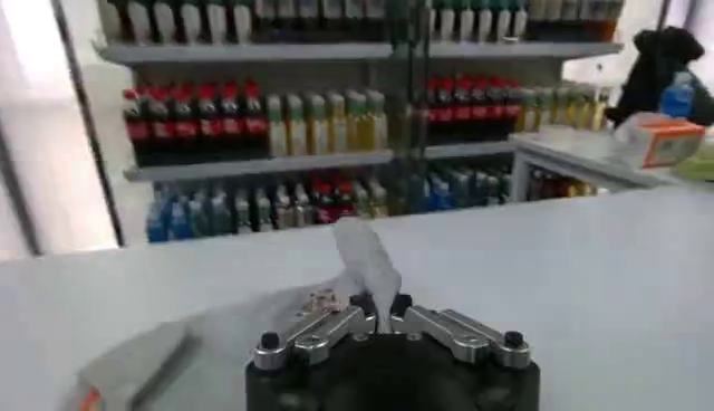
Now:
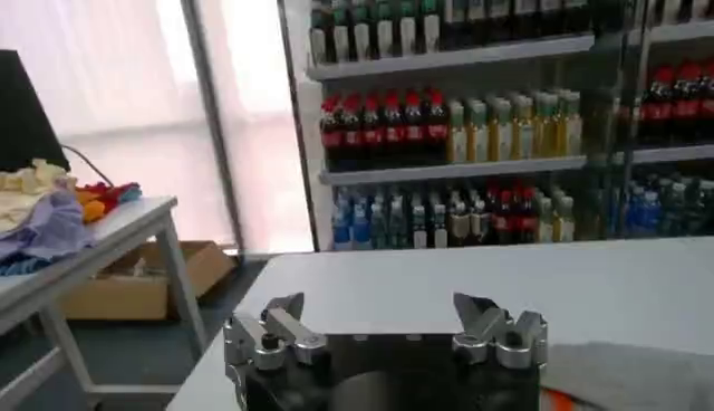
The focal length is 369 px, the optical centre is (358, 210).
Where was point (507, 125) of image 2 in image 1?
[323, 121]
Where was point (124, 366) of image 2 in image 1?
out of view
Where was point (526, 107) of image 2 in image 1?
[339, 105]
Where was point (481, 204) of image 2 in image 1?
[304, 198]
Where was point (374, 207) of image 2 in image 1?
[193, 204]
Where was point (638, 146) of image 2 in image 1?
[429, 144]
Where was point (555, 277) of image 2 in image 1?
[303, 258]
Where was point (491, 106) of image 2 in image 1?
[307, 103]
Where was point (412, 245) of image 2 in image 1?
hidden
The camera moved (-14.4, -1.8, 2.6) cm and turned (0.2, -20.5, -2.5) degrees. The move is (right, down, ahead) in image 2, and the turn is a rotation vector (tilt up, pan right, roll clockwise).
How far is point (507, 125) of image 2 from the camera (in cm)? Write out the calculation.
Same point in image 1: (323, 121)
Lens distortion: small
With the camera's turn undone = (323, 121) rotated by (-0.2, 20.5, 2.5) degrees = (461, 121)
Disparity in x = 461 - 507 = -46 px
Pixels from centre = 461 - 358 = 103 px
Depth = (focal length * move right - pixels from centre * move ahead) / disparity = (369 * (-14.4) - 103 * 2.6) / (-46) = (-5313.6 - 267.8) / (-46) = -5581.4 / (-46) = 121.3 cm
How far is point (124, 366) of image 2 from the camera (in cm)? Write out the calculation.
Same point in image 1: out of view, so can't triangulate
Estimated depth ~ 153.6 cm
